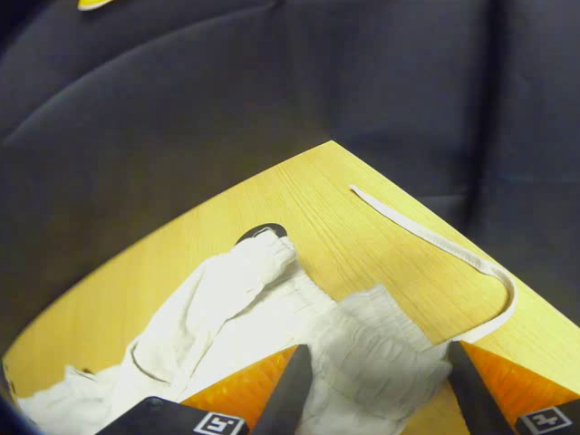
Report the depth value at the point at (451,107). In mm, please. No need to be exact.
About 347 millimeters
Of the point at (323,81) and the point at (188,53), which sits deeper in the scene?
The point at (323,81)
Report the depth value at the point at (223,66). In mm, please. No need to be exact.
About 246 millimeters
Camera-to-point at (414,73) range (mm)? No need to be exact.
About 318 millimeters
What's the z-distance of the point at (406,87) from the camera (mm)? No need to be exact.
About 331 millimeters
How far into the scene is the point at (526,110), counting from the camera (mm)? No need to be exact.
About 255 millimeters
